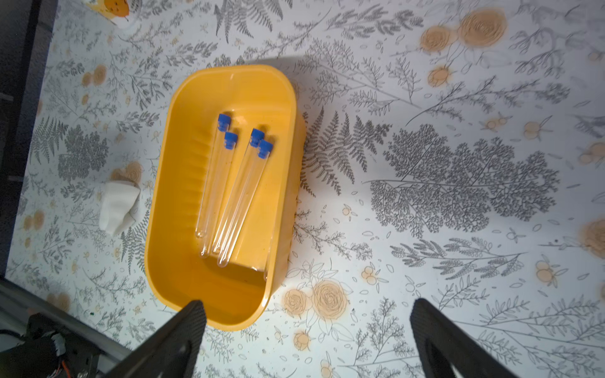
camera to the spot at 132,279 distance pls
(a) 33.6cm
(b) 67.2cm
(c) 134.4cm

a

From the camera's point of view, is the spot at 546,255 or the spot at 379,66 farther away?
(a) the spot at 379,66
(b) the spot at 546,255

a

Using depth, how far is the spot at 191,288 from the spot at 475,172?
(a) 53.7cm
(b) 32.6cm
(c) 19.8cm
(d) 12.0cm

b

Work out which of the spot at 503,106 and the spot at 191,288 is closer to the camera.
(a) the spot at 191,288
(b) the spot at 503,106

b

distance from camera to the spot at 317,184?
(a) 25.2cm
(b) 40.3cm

a

